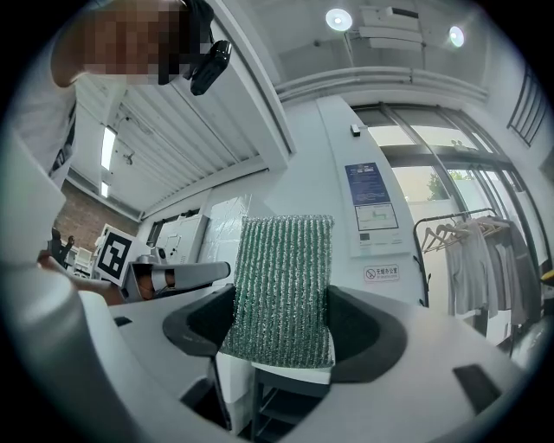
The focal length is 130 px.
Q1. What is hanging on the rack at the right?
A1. Light-coloured and grey clothes are hanging there, along with some hangers.

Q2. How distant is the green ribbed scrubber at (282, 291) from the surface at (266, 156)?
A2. ~56.9 inches

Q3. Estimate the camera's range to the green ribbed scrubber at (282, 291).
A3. ~3.4 inches

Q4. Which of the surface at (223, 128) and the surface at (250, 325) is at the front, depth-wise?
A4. the surface at (250, 325)

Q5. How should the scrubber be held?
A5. Grip it firmly by its opposite side edges, since it looks soft and can be squeezed a little.

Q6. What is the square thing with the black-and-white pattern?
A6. It is a printed visual marker, like those used for tracking.

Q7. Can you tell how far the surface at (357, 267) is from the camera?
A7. ~30.2 inches

